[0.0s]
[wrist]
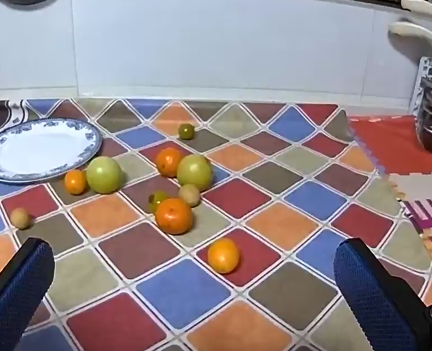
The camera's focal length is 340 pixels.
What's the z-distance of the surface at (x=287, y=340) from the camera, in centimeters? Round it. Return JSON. {"estimate_cm": 27}
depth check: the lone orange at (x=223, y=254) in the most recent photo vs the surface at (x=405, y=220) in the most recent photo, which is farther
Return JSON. {"estimate": "surface at (x=405, y=220) in the most recent photo"}
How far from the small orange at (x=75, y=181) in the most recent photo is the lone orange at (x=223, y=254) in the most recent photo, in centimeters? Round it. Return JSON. {"estimate_cm": 22}
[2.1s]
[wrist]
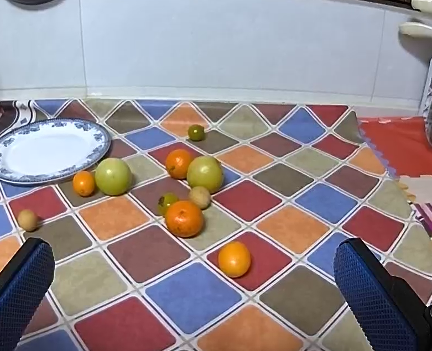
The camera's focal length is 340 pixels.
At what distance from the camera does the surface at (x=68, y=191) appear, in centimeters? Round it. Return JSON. {"estimate_cm": 44}
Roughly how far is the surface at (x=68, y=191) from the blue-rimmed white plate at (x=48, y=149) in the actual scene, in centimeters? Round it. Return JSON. {"estimate_cm": 13}
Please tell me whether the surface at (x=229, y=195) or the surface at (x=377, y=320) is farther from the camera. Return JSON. {"estimate": "surface at (x=229, y=195)"}
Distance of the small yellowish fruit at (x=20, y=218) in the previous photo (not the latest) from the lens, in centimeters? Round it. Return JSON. {"estimate_cm": 36}
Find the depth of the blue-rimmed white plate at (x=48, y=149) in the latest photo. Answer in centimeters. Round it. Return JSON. {"estimate_cm": 52}
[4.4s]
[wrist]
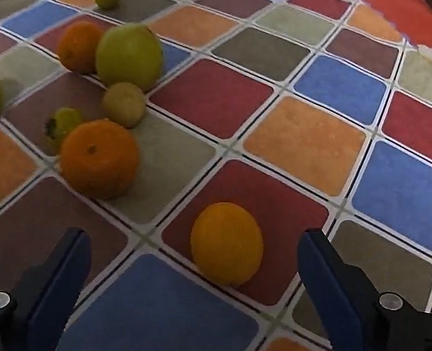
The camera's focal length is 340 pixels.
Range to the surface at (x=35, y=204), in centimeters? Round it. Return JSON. {"estimate_cm": 17}
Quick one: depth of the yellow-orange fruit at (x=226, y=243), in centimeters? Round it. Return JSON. {"estimate_cm": 14}
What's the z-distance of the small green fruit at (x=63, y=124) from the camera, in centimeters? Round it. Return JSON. {"estimate_cm": 18}
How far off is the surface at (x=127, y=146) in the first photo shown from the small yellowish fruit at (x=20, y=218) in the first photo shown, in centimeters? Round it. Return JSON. {"estimate_cm": 24}
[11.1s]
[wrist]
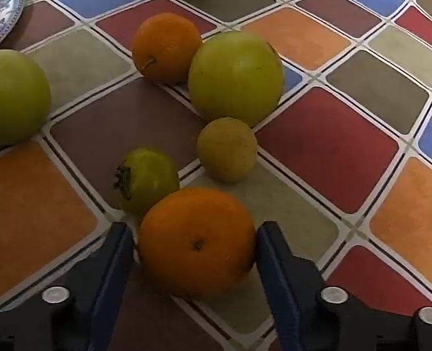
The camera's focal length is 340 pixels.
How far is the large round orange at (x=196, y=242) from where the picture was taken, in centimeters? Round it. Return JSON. {"estimate_cm": 11}
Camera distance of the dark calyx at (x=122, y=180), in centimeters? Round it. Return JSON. {"estimate_cm": 13}
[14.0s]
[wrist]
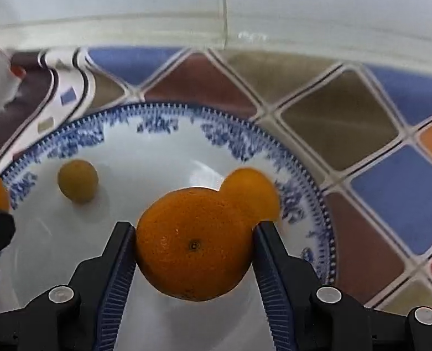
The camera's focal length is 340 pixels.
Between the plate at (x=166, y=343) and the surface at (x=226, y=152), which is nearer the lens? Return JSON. {"estimate": "plate at (x=166, y=343)"}
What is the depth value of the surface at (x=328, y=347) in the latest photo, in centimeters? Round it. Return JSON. {"estimate_cm": 7}
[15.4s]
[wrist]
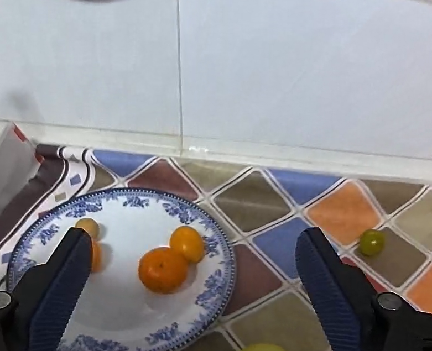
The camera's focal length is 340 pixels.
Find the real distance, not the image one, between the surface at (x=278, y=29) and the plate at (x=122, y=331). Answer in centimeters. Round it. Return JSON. {"estimate_cm": 31}
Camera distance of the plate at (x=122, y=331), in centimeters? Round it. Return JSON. {"estimate_cm": 25}
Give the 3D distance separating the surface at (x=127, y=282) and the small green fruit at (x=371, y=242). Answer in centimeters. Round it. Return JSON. {"estimate_cm": 24}
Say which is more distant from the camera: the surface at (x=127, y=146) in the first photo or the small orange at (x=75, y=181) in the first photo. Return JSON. {"estimate": "surface at (x=127, y=146) in the first photo"}
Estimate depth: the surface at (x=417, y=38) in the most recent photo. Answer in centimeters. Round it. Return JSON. {"estimate_cm": 29}
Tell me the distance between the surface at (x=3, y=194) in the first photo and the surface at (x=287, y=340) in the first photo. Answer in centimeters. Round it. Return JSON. {"estimate_cm": 40}
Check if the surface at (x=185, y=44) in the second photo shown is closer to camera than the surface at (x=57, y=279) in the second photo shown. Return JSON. {"estimate": false}
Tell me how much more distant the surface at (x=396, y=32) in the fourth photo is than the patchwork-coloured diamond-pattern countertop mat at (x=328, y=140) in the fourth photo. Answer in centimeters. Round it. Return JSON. {"estimate_cm": 9}
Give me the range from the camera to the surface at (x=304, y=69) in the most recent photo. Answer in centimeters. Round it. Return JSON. {"estimate_cm": 34}
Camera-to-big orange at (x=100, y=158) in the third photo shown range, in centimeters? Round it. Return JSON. {"estimate_cm": 16}
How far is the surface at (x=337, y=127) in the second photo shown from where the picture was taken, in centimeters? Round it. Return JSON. {"estimate_cm": 62}
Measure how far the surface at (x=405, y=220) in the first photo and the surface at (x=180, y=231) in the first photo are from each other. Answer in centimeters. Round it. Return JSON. {"estimate_cm": 29}
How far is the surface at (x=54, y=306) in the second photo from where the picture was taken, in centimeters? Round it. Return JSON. {"estimate_cm": 28}
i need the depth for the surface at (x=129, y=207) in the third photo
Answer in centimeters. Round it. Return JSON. {"estimate_cm": 18}
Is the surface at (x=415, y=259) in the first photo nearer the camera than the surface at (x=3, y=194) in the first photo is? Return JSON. {"estimate": true}
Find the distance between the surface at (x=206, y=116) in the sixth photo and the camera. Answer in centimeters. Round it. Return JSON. {"estimate_cm": 39}
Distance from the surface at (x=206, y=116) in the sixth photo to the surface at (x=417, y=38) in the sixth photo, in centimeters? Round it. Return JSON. {"estimate_cm": 25}
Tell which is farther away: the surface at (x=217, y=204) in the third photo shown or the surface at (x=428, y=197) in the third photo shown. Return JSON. {"estimate": "surface at (x=428, y=197) in the third photo shown"}
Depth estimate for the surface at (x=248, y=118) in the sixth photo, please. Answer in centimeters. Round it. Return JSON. {"estimate_cm": 38}
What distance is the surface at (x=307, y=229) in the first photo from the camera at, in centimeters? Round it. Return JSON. {"estimate_cm": 40}
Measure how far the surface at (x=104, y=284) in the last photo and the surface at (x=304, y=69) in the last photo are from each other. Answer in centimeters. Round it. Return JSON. {"estimate_cm": 29}
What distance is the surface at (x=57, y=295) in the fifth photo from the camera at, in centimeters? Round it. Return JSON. {"estimate_cm": 8}
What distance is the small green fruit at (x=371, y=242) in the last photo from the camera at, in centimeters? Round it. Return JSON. {"estimate_cm": 32}
